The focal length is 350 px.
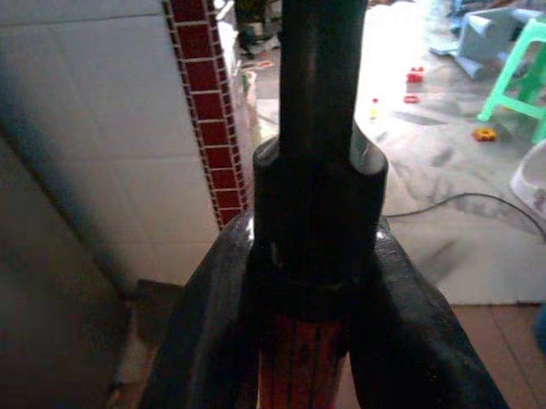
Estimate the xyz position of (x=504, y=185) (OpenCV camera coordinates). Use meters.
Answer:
(0.808, -0.057, 1.227)

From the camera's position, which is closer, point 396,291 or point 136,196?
point 396,291

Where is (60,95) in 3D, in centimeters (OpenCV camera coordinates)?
(-35.5, -17.6, 57.5)

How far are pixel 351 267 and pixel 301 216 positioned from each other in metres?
0.01

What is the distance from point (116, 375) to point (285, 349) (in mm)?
897

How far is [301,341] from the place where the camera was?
0.07m

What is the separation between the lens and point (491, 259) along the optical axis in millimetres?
999

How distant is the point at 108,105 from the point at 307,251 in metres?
0.62

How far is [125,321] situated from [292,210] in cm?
92.4

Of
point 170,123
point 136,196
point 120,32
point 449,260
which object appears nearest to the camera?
point 120,32

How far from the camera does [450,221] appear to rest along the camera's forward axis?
1127 mm

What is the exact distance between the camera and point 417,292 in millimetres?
61

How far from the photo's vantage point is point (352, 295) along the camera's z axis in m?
0.07

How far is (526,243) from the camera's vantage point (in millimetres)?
1030

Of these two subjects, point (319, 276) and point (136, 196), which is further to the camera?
point (136, 196)

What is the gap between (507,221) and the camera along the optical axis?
1100 mm

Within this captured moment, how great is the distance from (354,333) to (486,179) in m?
1.41

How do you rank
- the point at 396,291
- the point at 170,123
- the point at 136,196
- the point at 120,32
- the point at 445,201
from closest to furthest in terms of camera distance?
1. the point at 396,291
2. the point at 120,32
3. the point at 170,123
4. the point at 136,196
5. the point at 445,201

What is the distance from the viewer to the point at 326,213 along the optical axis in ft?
0.19

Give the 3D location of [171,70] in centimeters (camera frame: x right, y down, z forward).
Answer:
(-16.0, -20.1, 53.3)

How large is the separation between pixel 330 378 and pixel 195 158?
594 millimetres

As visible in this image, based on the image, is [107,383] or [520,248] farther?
[520,248]

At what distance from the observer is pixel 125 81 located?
1.806 ft
